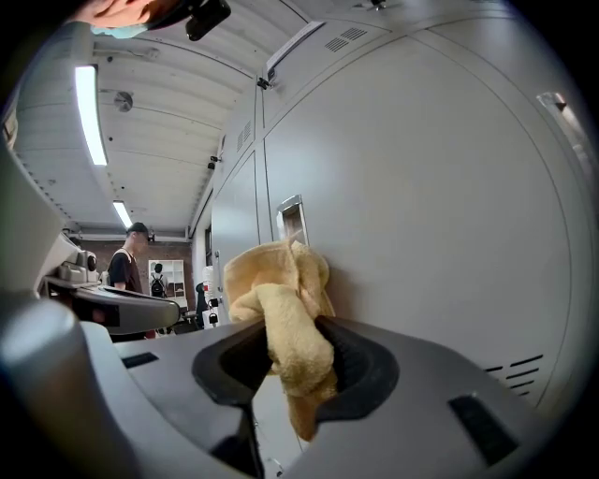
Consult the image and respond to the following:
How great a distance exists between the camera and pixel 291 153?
0.158 metres

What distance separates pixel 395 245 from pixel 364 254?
0.074ft

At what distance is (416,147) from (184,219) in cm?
437.2

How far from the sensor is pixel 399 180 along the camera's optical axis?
0.265ft

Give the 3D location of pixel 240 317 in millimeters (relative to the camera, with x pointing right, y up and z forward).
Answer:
(-48, -60, 102)

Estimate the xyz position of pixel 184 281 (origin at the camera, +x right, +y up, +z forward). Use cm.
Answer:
(-323.5, -106.7, 330.6)

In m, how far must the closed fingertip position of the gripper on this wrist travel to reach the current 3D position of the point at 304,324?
0.029

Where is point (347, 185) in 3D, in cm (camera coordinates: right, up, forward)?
(4.0, 4.7, 10.8)

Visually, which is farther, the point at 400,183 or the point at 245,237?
the point at 245,237

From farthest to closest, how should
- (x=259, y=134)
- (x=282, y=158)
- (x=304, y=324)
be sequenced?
(x=259, y=134) → (x=282, y=158) → (x=304, y=324)

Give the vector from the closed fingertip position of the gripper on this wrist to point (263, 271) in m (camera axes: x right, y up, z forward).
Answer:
(-0.023, 0.029, 0.008)

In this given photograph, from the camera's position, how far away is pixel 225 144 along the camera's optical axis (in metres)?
0.399

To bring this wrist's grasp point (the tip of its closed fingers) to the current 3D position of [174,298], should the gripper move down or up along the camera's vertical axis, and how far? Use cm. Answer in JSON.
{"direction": "down", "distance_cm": 146.6}

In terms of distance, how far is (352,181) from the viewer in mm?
105

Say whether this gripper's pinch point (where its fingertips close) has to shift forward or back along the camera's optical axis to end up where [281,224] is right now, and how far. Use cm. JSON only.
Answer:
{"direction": "forward", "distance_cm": 5.7}

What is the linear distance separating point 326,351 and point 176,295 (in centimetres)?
472.4

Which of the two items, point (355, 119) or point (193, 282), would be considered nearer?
point (355, 119)

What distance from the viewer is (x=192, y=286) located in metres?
3.399

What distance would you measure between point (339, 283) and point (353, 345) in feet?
0.175

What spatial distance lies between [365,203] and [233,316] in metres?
0.138

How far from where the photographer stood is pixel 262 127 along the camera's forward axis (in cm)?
21.8

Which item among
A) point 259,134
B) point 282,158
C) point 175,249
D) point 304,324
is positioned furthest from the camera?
point 175,249

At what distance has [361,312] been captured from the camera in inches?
3.79

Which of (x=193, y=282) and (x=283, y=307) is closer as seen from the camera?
(x=283, y=307)

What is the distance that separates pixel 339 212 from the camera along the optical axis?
0.113 metres

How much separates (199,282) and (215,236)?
11.639 ft

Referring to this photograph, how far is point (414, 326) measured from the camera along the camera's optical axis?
2.75 inches
